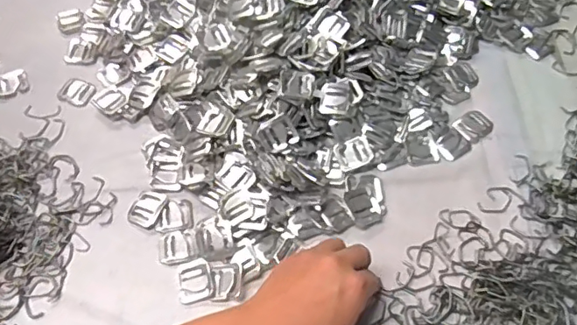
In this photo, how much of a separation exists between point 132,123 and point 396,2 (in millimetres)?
317

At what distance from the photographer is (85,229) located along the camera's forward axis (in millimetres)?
484

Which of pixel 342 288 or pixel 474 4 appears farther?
pixel 474 4

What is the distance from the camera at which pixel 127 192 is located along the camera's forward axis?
1.645ft

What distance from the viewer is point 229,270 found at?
0.451 meters

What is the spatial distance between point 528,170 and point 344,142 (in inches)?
7.05

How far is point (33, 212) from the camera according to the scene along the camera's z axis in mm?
492

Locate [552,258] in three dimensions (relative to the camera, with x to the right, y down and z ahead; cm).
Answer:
(23.0, 8.4, 45.3)

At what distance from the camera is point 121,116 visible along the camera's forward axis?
55.0cm

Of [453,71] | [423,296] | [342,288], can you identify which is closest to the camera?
[342,288]

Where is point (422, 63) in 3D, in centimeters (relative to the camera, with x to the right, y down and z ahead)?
(14.4, -10.7, 55.9)

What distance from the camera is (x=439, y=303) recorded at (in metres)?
0.437

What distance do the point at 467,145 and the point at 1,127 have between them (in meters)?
0.481

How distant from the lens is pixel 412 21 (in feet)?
1.890

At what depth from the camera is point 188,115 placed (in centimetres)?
52.9

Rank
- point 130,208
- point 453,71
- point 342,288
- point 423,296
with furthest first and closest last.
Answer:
point 453,71 > point 130,208 > point 423,296 > point 342,288

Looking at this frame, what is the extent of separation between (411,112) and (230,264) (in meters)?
0.239

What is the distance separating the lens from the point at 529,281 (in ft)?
1.435

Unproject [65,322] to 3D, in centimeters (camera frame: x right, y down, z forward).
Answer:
(-18.7, 13.4, 43.8)

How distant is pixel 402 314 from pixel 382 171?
137 mm

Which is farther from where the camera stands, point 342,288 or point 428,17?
point 428,17

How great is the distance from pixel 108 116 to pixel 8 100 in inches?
4.82
